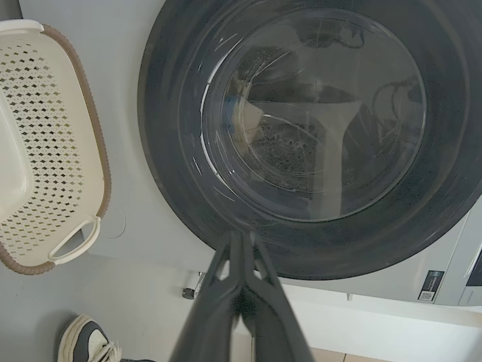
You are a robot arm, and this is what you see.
[request] camera to point [114, 78] distance pls
(in centimeters)
[reply] approximately 47.0 centimetres
[request] Can you tell how far point [132, 202] is from the camera, in centimeters?
[reply] approximately 55.8 centimetres
[request] what is distance between point [132, 202] and point [129, 72]
(in centimeters)
[reply] approximately 21.6 centimetres
[request] How far off is point [180, 182] from whoever took this picture, in centimeters?
[reply] approximately 49.4 centimetres
[request] Let me know the depth of point [265, 205]. (in centimeters)
[reply] approximately 53.1 centimetres
[request] Estimate the true distance between point [141, 231] and point [180, 182]. (in centimeters)
[reply] approximately 15.5 centimetres
[request] When you look at this photo, can you tell me which of the two, point [129, 75] or point [141, 231], is positioned farther away from the camera that took it?
[reply] point [141, 231]
